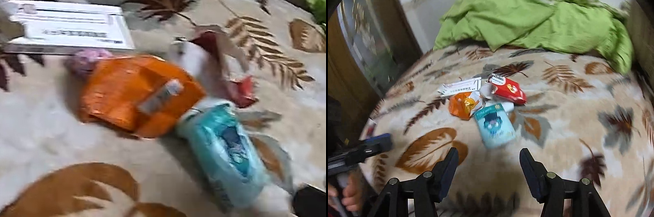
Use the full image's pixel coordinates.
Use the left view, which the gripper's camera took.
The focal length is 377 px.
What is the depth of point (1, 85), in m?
0.246
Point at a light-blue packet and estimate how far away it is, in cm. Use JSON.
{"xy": [222, 153], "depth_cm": 26.2}
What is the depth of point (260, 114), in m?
0.367
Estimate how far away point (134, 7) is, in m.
0.376
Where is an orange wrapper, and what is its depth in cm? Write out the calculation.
Pixel: (136, 96)
Edge pixels: (87, 77), (188, 111)
Apparent span = √((188 − 87)² + (111 − 77)²) = 107 px
Physical span ≈ 7.0 cm
Distance from the camera = focal length × physical span ÷ apparent span = 377 × 7.0 ÷ 107 = 24.7 cm
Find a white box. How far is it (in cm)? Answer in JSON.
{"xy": [64, 26], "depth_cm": 28.9}
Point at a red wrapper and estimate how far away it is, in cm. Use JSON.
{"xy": [222, 61], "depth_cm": 28.6}
